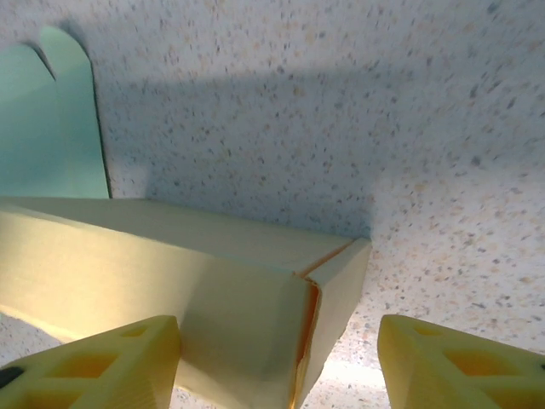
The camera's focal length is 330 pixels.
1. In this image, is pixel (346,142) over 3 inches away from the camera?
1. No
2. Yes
2
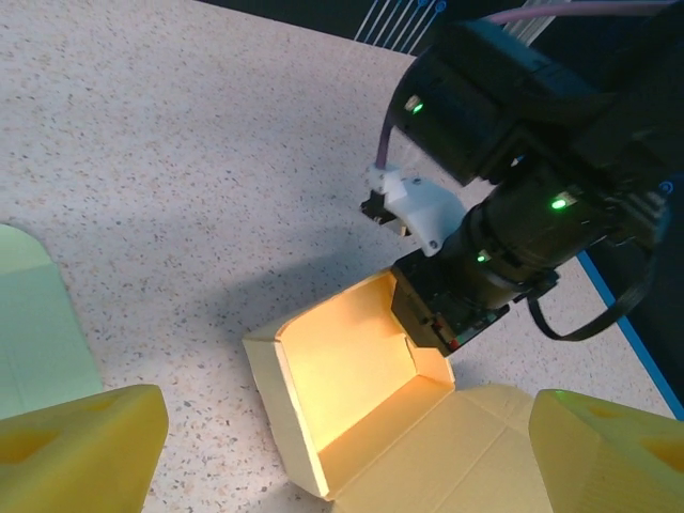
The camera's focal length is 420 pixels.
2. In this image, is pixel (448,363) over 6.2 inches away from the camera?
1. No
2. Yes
2
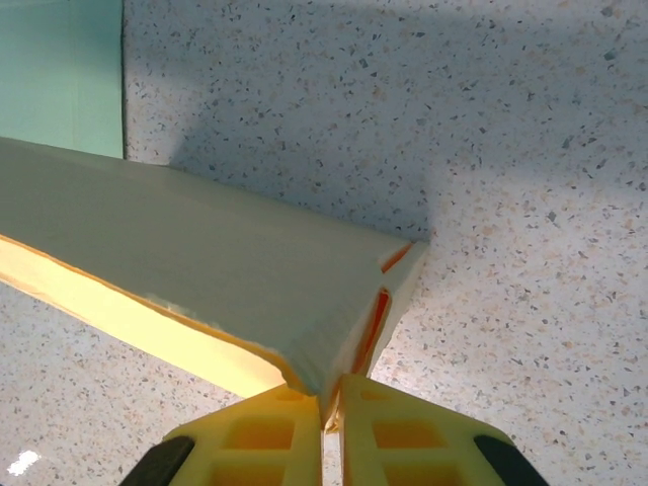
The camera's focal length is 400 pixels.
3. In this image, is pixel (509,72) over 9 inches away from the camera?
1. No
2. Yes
1
